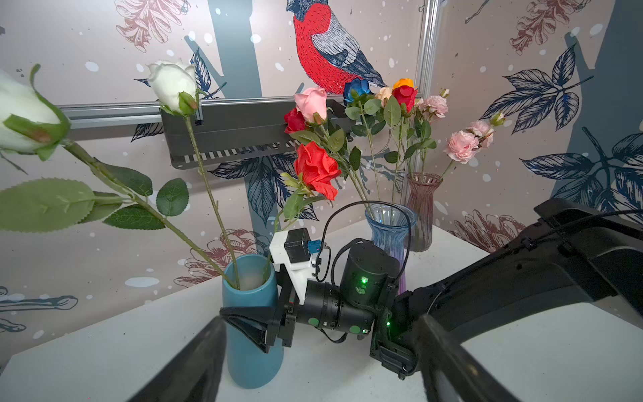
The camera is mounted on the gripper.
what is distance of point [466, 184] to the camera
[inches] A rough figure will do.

Approximately 30 in.

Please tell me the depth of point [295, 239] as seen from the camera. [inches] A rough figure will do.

Roughly 11 in from the viewpoint.

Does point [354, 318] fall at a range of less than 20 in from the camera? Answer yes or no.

Yes

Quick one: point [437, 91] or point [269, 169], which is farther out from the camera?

That's point [437, 91].

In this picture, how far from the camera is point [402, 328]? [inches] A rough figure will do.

About 11 in from the camera.

